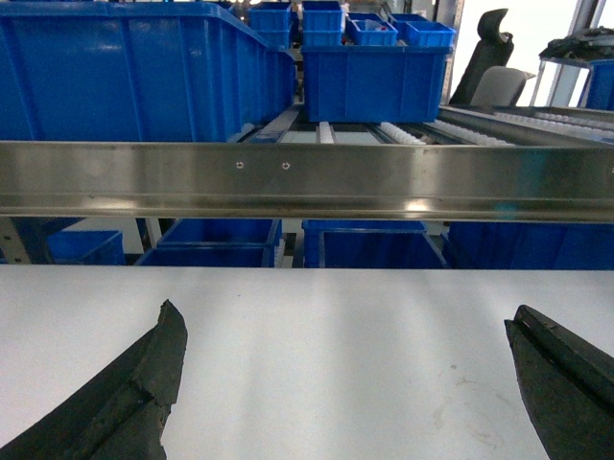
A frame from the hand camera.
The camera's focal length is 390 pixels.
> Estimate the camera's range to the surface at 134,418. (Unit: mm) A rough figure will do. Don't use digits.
eighty millimetres
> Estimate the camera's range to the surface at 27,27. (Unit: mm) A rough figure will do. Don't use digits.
four hundred thirty millimetres
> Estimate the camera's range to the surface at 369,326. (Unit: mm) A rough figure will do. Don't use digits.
four hundred sixty-nine millimetres
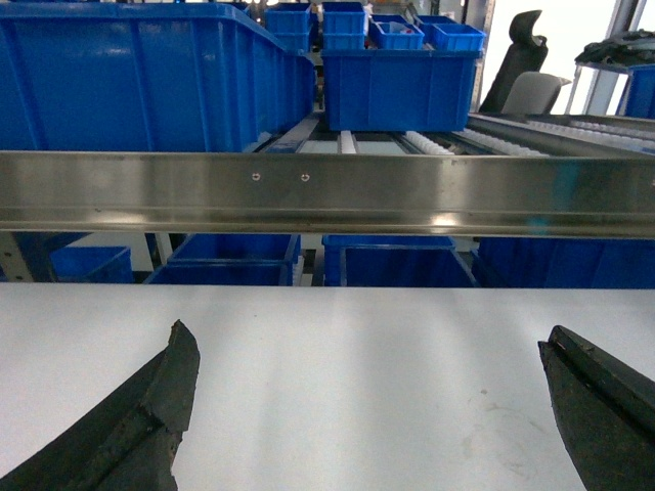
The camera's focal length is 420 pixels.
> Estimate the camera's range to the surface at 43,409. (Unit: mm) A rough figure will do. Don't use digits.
three hundred ninety-three millimetres
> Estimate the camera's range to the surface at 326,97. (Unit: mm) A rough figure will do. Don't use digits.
nine hundred thirty millimetres
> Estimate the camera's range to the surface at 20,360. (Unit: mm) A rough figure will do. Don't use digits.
four hundred forty-eight millimetres
